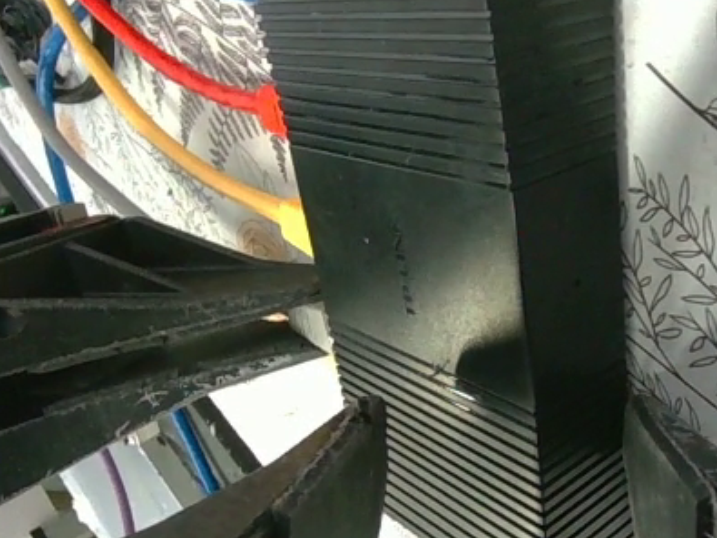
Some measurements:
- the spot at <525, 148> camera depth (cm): 11.5
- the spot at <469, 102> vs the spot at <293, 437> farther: spot at <293, 437>
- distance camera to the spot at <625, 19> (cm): 11.7
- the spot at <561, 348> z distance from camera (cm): 12.9
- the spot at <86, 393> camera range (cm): 21.6
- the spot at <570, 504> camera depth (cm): 13.9
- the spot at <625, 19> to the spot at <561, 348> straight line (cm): 5.3
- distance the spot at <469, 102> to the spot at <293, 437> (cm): 21.1
